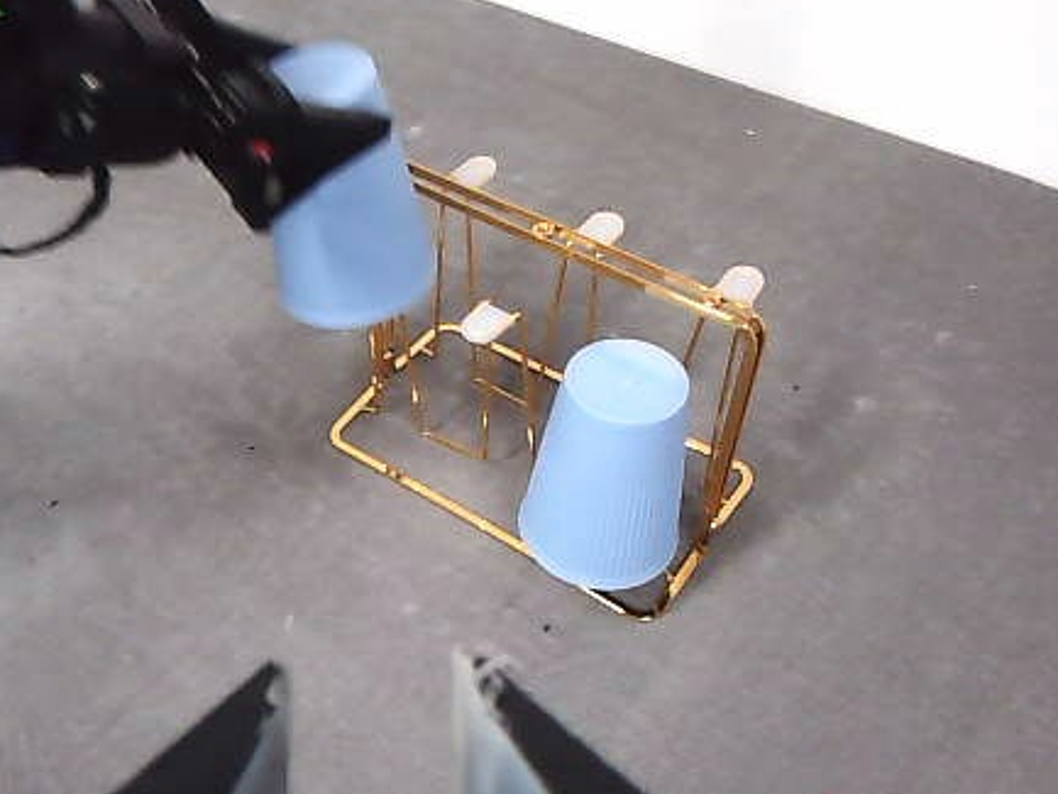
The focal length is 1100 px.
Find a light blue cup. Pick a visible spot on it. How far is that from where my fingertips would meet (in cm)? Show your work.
Where the fingertips would meet: pixel (399, 739), depth ≈ 12.3 cm
Light blue cup: pixel (602, 504), depth ≈ 50.6 cm
Ahead = object depth − fingertip depth = 50.6 − 12.3 = 38.3 cm
Right of the fingertips ≈ 9.6 cm
Down from the fingertips ≈ -1.6 cm
Total distance = √(ahead² + right² + down²) = √(38.3² + 9.6² + (-1.6)²) = 39.5 cm
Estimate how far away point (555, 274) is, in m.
0.750
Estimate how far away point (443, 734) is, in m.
0.546
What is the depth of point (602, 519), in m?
0.512
